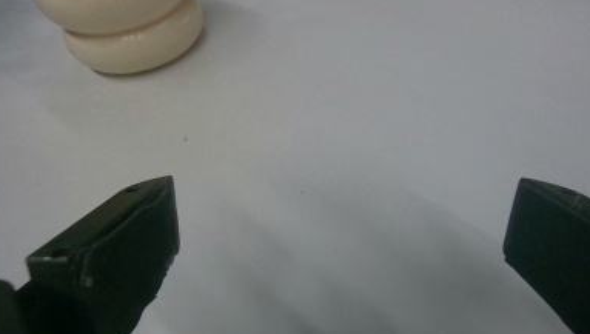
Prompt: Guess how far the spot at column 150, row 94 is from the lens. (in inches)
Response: Approximately 9.4 inches

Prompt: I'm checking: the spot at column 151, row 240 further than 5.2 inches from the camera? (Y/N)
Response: N

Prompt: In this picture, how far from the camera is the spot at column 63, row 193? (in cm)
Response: Approximately 19.2 centimeters

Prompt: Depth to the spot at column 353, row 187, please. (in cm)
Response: Approximately 17.4 centimeters

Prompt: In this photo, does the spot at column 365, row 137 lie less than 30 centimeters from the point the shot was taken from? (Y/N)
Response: Y

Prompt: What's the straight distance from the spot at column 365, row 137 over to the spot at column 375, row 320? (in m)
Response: Approximately 0.100 meters

